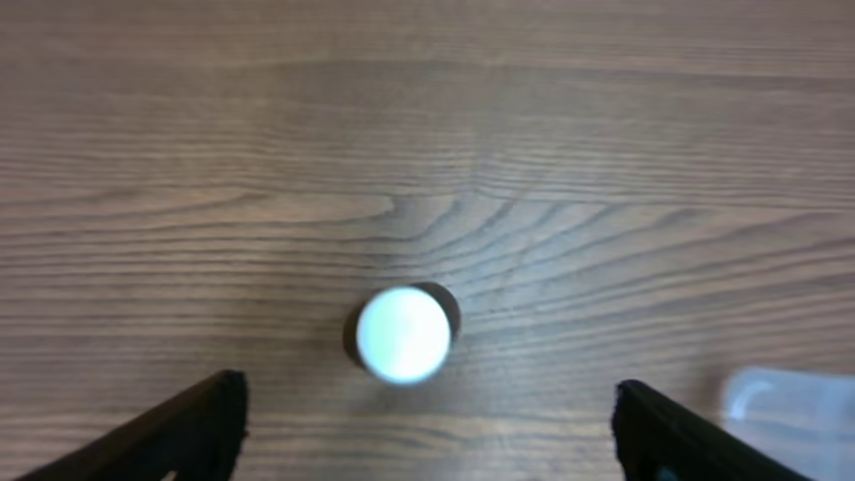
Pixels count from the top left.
What's the grasp width for the white cap at [405, 328]? Roughly is fine. About 3 cm across.
Camera distance of the white cap at [405, 328]? Roughly is fine. It's about 14 cm away.
